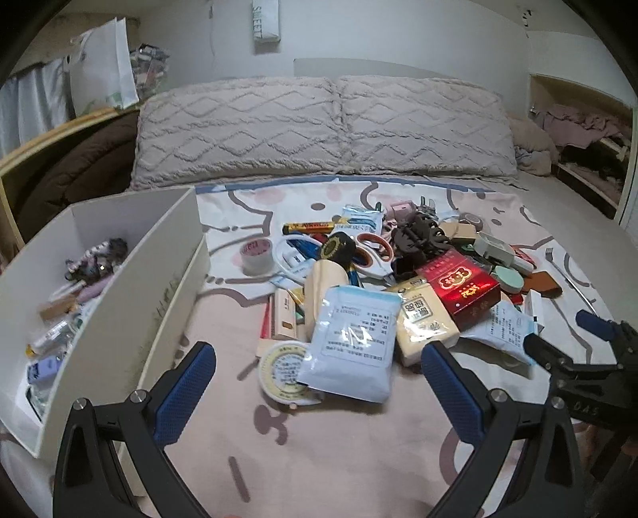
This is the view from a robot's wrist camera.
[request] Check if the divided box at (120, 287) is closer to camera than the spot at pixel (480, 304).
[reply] yes
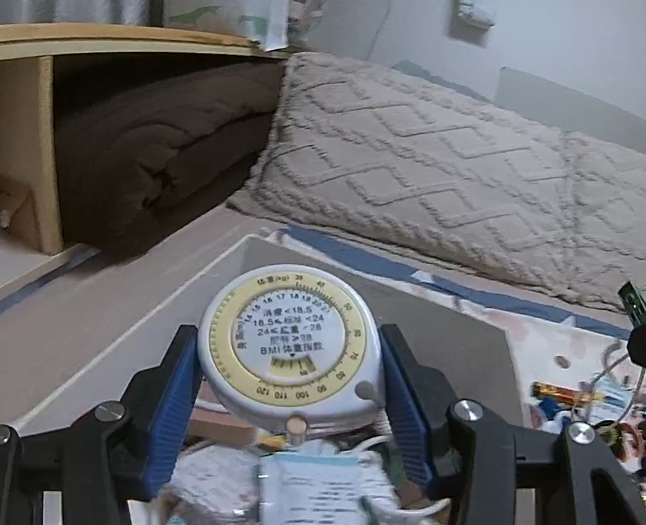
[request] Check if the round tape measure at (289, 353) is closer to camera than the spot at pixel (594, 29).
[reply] yes
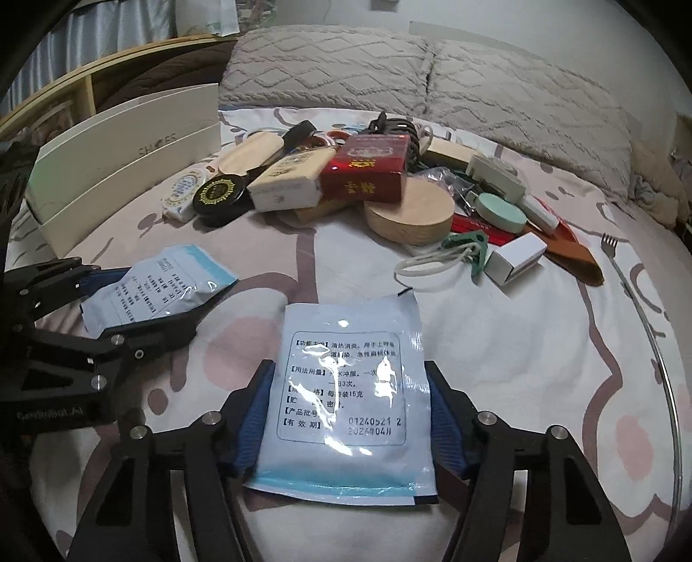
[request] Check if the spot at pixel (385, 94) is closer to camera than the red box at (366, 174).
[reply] no
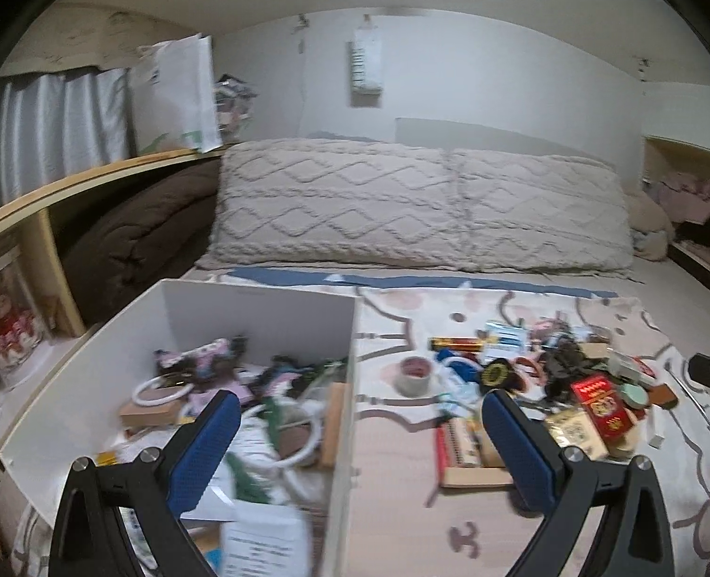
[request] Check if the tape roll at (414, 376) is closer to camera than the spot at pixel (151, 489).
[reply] no
